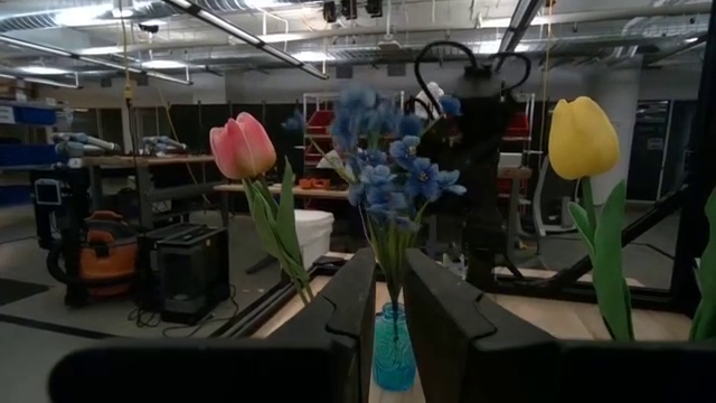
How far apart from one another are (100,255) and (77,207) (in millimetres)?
1007

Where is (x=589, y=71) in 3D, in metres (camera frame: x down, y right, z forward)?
(-1.691, 2.899, 4.546)

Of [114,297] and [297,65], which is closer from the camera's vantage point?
[114,297]

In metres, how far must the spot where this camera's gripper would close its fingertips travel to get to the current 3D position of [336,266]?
0.749

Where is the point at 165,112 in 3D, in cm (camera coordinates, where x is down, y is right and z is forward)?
(-119.0, -252.6, 465.3)

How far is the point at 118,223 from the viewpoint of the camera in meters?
2.482

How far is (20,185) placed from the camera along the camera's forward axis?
3.560 meters

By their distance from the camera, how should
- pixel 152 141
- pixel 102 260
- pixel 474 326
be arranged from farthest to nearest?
pixel 152 141 → pixel 102 260 → pixel 474 326

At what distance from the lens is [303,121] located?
3.725 metres

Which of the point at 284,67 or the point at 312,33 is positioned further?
the point at 284,67

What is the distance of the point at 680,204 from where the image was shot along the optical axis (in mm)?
637

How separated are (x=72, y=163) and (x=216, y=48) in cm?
240.5

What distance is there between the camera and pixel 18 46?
440.7 cm

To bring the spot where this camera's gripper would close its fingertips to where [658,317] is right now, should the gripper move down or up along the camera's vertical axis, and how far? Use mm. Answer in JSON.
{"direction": "down", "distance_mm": 184}

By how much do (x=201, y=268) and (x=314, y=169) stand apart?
1.295m

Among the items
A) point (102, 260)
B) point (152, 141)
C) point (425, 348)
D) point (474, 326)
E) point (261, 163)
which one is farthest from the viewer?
point (152, 141)

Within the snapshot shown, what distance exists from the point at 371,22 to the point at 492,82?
4037 mm

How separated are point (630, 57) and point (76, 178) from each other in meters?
6.150

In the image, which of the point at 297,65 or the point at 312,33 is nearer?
the point at 312,33

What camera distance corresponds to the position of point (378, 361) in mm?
435

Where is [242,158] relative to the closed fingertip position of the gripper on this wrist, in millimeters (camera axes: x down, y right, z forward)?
(-55, -101, 169)

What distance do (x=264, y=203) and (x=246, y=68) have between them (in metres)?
5.239

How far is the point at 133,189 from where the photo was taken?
3.205m

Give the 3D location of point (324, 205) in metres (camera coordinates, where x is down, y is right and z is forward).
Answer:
(0.008, -0.306, 3.150)

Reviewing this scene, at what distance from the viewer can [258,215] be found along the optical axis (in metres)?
0.313

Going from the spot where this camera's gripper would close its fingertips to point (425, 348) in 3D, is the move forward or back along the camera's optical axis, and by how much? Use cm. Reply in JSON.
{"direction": "back", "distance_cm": 2.7}

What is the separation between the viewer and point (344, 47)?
4.465 m
